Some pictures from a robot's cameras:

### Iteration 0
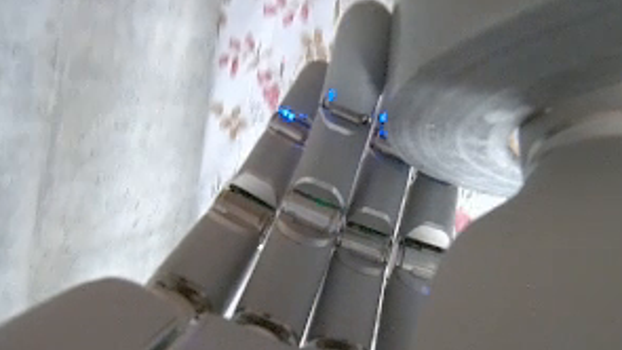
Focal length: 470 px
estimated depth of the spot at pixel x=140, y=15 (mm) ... 698

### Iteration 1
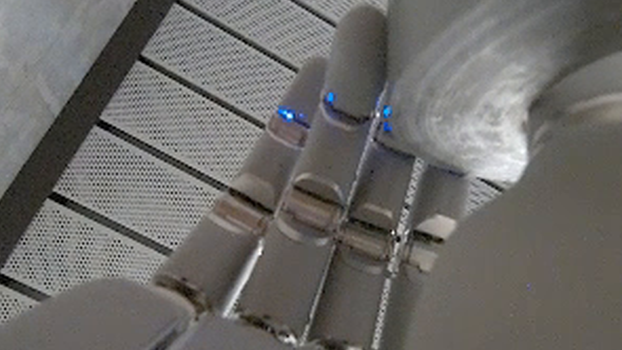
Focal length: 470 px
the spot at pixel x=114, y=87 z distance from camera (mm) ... 1075
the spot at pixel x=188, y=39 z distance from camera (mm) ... 1163
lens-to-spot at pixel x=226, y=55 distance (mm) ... 1184
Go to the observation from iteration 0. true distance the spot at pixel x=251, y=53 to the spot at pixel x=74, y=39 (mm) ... 224

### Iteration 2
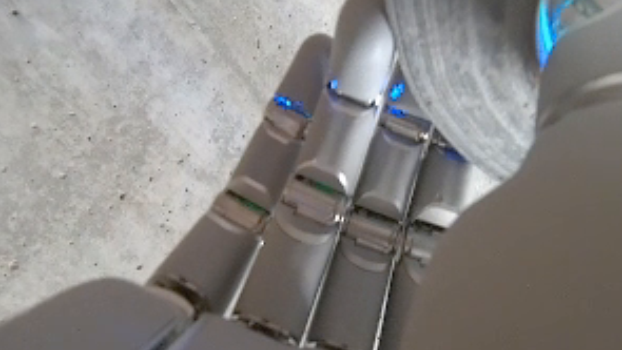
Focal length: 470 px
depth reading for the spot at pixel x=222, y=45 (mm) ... 532
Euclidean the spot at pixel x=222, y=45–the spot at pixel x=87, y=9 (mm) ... 130
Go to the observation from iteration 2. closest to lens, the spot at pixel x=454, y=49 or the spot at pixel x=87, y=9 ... spot at pixel x=454, y=49
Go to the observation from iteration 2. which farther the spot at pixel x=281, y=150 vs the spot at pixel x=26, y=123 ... spot at pixel x=26, y=123
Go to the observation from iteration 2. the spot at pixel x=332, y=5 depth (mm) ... 629
